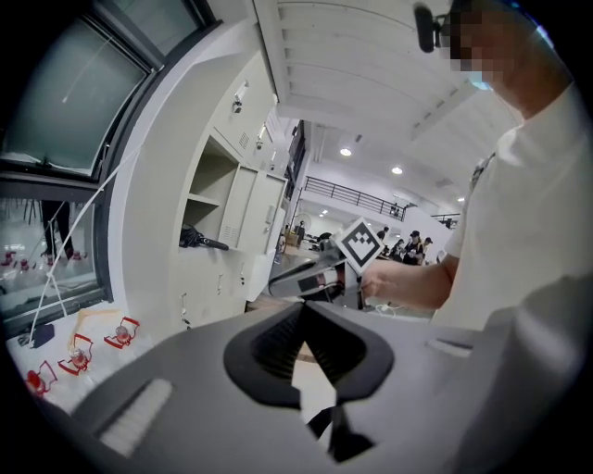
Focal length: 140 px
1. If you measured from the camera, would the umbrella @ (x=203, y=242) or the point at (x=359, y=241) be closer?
Going with the point at (x=359, y=241).
